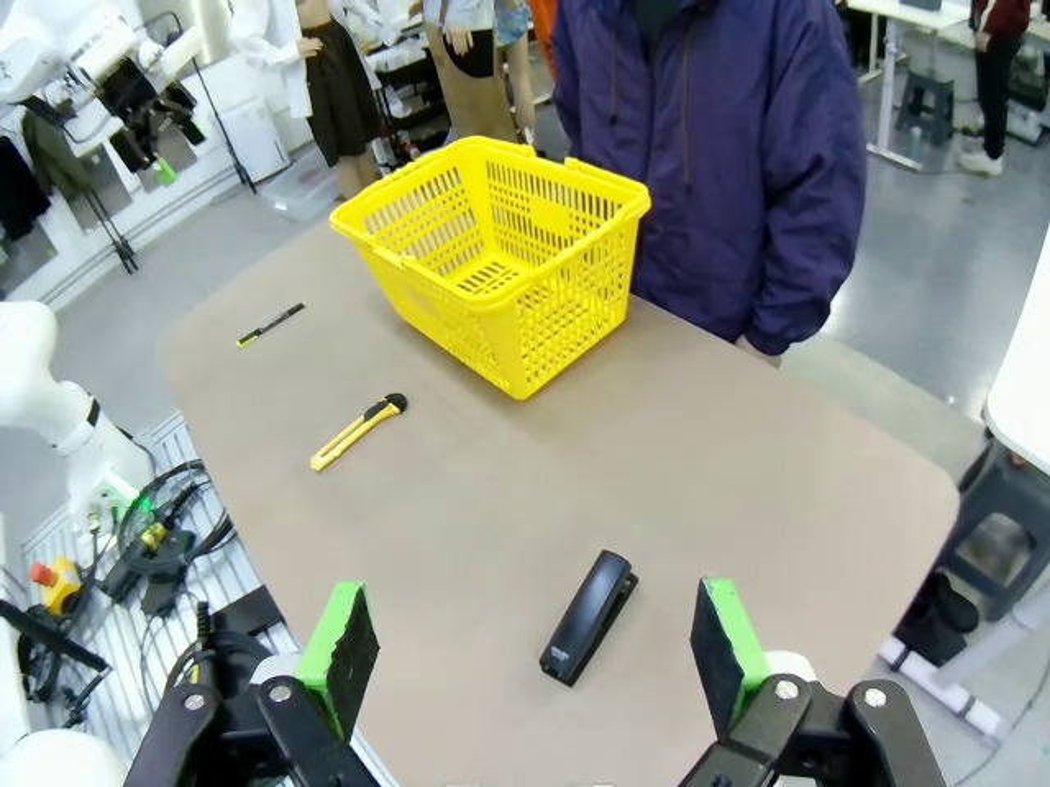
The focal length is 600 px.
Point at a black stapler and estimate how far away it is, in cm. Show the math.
Location: (602, 594)
Edge pixels: (552, 677), (624, 559)
Size in pixels = sqrt((624 - 552)^2 + (677 - 559)^2) = 138 px
True size: about 11.7 cm
Distance from the camera = focal length * true size / size in pixels = 600 * 11.7 / 138 = 50.9 cm
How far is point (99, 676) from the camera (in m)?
0.611
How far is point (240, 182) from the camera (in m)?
3.914
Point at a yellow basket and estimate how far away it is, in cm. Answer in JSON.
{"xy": [497, 246], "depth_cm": 90.2}
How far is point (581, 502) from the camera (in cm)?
60.1
